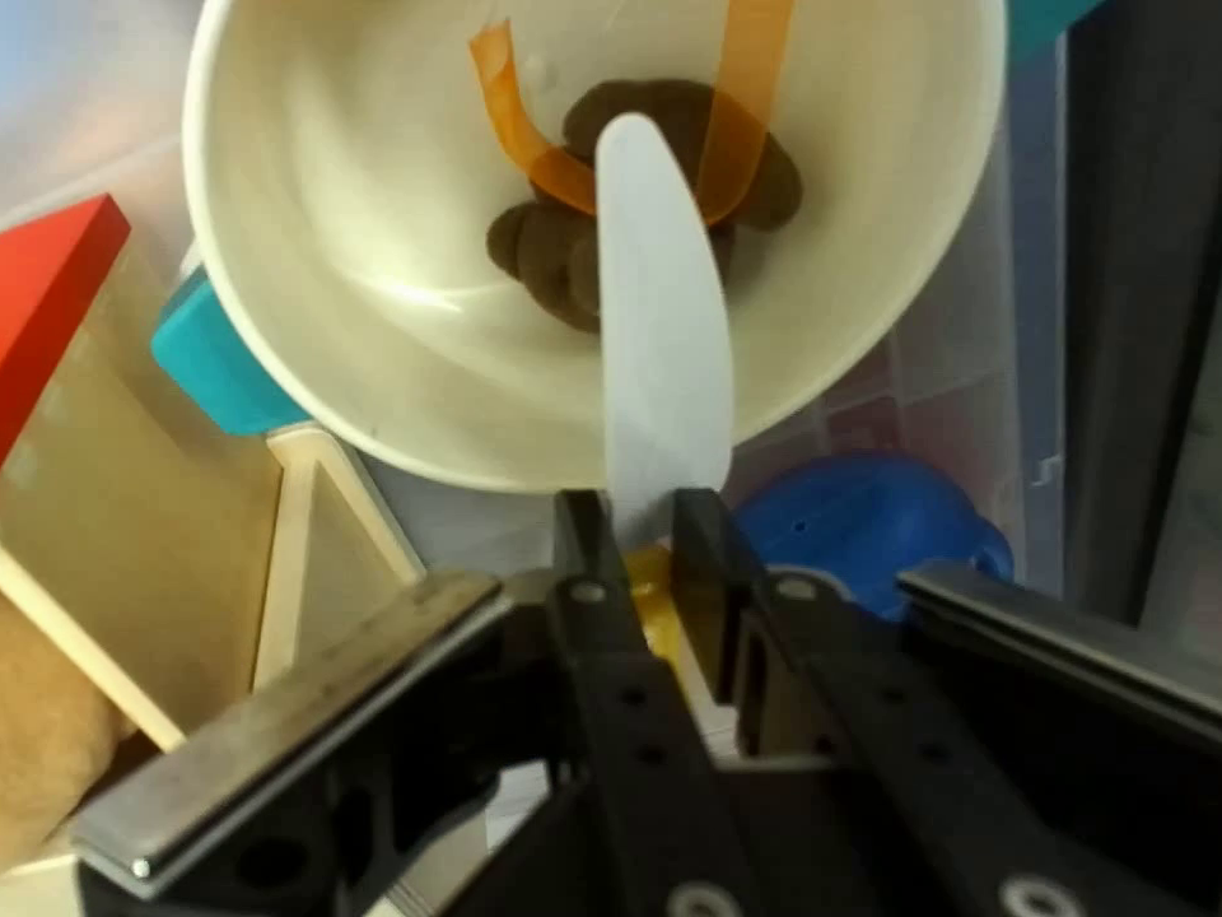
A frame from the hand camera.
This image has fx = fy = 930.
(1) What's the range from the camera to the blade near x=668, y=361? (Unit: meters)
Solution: 0.162 m
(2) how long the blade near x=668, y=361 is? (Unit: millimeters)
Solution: 61 mm
